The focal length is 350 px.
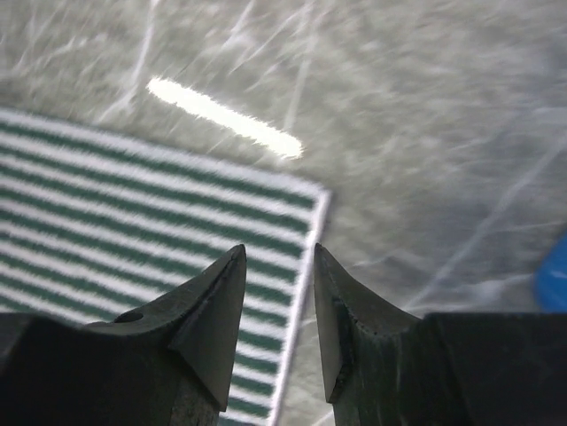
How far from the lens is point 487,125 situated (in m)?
0.202

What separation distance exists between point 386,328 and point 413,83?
0.180 metres

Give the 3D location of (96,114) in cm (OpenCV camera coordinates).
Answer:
(-13.5, -6.7, 24.0)

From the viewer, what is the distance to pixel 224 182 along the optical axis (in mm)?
230

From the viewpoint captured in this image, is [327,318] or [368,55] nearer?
[327,318]

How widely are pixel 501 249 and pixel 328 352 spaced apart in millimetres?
162

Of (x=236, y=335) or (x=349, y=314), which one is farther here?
(x=236, y=335)

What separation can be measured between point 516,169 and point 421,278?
0.276 feet

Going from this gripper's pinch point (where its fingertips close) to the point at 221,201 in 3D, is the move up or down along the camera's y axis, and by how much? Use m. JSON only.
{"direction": "up", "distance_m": 0.025}

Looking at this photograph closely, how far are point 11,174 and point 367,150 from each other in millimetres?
257

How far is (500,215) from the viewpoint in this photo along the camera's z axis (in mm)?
205

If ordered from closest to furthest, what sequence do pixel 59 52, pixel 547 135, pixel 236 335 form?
1. pixel 236 335
2. pixel 547 135
3. pixel 59 52

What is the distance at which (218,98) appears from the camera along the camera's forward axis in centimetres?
22.6

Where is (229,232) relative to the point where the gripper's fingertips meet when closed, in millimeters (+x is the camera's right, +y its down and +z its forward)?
(-36, -5, 83)

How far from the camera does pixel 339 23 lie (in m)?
0.210

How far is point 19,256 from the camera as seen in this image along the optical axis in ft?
0.836

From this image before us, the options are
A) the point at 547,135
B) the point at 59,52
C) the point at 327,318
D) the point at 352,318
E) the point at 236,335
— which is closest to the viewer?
the point at 352,318

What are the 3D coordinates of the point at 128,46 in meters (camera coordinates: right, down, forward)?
(-0.109, -0.111, 0.232)

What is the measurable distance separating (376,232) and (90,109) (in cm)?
21.1

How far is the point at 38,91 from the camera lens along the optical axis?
24.5cm

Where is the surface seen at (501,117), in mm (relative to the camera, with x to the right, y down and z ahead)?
(123, -54, 201)

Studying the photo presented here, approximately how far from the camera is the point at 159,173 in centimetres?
23.6

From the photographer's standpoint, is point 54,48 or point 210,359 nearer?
point 210,359

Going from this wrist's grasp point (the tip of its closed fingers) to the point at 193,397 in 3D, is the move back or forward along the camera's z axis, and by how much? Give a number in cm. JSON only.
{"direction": "back", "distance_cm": 7.3}

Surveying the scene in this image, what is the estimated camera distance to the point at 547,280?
0.631ft

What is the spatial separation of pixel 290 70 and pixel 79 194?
0.172 m

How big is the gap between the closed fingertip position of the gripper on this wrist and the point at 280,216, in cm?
7.8
